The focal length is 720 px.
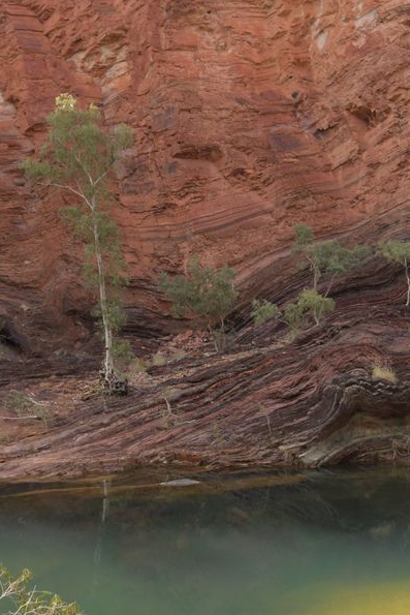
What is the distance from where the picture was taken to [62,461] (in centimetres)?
1721

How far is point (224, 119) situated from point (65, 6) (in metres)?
8.27

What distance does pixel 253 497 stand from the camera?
1474cm

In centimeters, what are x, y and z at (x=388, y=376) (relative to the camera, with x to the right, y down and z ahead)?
(467, 176, 1811)

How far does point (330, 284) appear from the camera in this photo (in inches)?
949

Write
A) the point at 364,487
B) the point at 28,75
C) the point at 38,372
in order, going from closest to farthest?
the point at 364,487 → the point at 38,372 → the point at 28,75

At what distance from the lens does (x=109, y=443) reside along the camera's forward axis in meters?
17.9

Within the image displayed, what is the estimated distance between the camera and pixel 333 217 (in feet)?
91.2

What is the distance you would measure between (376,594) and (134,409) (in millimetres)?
10760

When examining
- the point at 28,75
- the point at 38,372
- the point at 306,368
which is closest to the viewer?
the point at 306,368

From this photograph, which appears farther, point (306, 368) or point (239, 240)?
point (239, 240)

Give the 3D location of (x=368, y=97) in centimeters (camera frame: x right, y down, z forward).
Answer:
(640, -822, 2776)

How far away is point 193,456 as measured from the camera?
17433 millimetres

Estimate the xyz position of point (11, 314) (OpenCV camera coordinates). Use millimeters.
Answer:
(-6681, 245, 25460)

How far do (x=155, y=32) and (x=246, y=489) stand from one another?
20.3 meters

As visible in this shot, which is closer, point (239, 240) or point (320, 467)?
point (320, 467)

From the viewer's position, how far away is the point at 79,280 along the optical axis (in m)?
26.4

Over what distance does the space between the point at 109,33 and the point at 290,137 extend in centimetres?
851

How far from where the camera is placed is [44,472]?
16821 millimetres

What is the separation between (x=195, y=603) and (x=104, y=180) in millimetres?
17787

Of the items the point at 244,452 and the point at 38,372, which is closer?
the point at 244,452

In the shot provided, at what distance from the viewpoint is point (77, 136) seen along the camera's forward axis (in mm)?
22006

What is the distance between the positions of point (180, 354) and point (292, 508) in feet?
35.7
